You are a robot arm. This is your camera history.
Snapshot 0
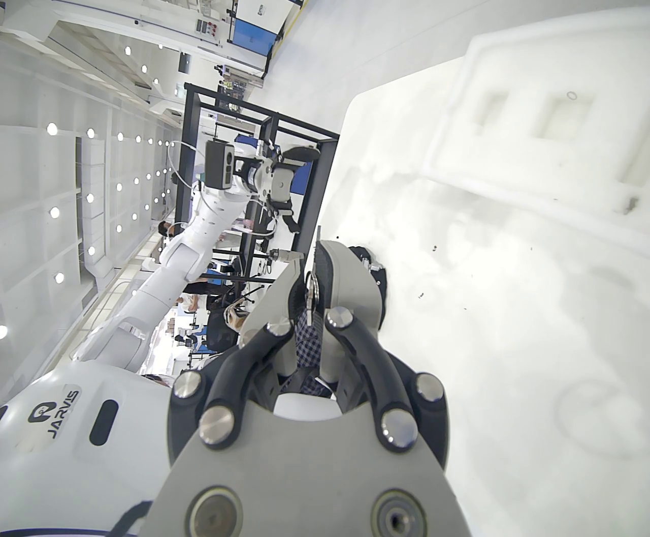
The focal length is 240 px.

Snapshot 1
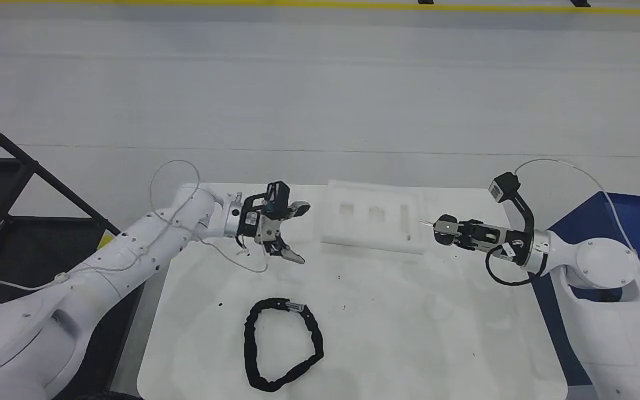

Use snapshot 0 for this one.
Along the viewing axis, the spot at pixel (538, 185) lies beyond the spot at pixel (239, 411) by 18.2 centimeters.
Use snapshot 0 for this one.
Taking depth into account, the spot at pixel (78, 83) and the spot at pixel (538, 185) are 600.9 centimeters apart.
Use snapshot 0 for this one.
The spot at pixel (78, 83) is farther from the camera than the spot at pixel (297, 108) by 58.4 centimeters.
